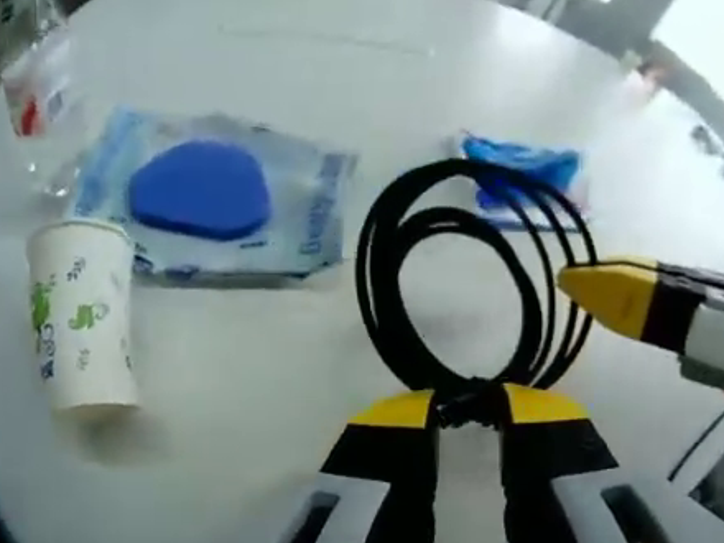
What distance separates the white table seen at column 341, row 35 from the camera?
The image puts the white table seen at column 341, row 35 at a depth of 39 cm.
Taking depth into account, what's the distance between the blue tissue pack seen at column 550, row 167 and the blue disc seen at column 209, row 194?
distance from the blue tissue pack seen at column 550, row 167 to the blue disc seen at column 209, row 194 is roughly 28 cm
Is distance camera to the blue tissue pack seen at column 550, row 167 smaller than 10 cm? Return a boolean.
False
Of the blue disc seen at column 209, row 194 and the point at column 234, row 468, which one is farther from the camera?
Looking at the point at column 234, row 468 and the blue disc seen at column 209, row 194, the one further back is the blue disc seen at column 209, row 194.
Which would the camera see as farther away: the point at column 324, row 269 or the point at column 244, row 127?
When the point at column 324, row 269 and the point at column 244, row 127 are compared by camera distance, the farther is the point at column 244, row 127.
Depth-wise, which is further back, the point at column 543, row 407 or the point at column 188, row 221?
Of the two, the point at column 543, row 407 and the point at column 188, row 221, the farther is the point at column 188, row 221.
